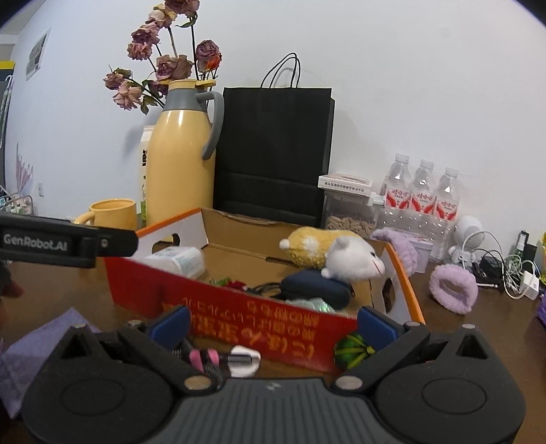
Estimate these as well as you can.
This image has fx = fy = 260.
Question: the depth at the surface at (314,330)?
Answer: 19.1 cm.

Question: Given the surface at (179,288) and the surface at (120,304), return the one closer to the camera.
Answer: The surface at (179,288).

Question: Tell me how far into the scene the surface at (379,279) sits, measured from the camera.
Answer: 34.4 cm.

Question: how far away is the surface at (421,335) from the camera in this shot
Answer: 7.3 cm.

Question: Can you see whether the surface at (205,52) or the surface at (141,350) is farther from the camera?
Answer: The surface at (205,52).

